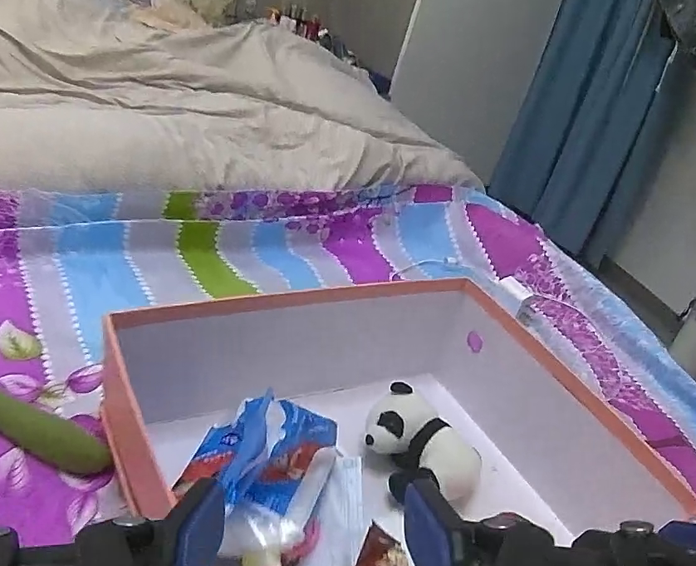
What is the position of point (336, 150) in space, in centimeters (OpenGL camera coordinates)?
(-1.6, 20.3, -93.4)

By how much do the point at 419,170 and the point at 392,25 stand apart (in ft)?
3.926

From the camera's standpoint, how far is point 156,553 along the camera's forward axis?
9.5cm

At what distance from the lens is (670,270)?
7.359ft

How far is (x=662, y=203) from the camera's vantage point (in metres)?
2.238

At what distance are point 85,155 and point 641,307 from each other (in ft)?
7.230

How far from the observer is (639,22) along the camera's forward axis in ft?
6.541

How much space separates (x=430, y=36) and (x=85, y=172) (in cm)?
160.8

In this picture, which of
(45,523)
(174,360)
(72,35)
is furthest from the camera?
(72,35)

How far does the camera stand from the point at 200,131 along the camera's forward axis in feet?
2.749

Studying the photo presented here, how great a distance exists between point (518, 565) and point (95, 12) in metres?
1.215

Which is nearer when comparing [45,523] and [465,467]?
[45,523]

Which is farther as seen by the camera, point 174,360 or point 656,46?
point 656,46

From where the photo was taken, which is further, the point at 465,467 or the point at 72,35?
the point at 72,35

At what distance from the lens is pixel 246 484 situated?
364 millimetres

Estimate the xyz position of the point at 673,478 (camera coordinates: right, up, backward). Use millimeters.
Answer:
(244, -138, -401)

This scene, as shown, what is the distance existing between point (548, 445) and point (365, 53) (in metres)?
1.862

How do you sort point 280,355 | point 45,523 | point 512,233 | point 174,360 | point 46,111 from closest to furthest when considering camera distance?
point 45,523
point 174,360
point 280,355
point 46,111
point 512,233

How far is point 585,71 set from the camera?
89.73 inches

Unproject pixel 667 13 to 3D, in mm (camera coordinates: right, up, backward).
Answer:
(773, 668, -1264)

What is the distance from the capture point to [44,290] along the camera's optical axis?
0.571 m

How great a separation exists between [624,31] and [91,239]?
2164 millimetres

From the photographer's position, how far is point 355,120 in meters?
1.098
